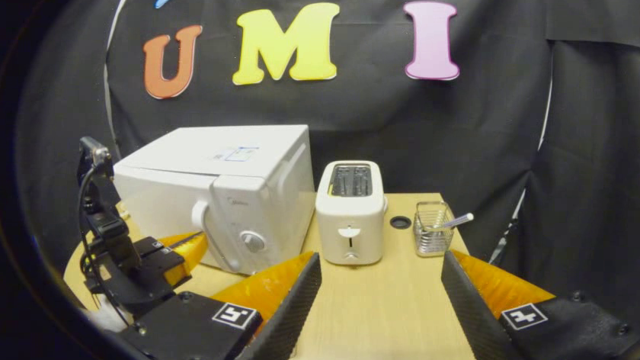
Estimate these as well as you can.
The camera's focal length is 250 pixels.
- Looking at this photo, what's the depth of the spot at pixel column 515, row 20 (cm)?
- 42.7 cm
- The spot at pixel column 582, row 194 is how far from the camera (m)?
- 0.405 m
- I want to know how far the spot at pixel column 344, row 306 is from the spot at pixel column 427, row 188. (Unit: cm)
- 58.4 cm
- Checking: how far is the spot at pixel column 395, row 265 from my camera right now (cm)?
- 46.2 cm
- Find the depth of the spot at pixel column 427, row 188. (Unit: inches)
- 31.4 in
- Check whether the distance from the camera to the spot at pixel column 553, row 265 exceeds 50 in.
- no
